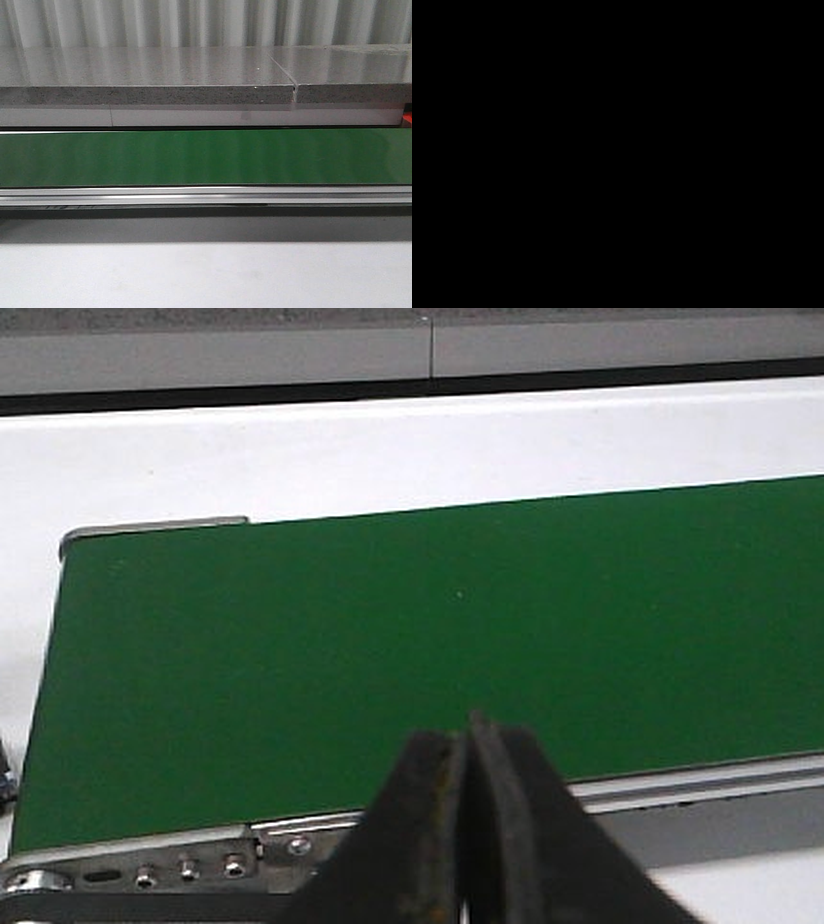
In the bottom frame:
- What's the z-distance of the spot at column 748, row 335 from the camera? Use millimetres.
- 594 mm
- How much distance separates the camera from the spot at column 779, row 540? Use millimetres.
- 411 mm
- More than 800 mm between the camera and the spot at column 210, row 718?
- no
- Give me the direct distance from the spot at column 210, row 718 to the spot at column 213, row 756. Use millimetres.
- 17 mm
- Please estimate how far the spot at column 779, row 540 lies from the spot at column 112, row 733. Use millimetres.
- 288 mm
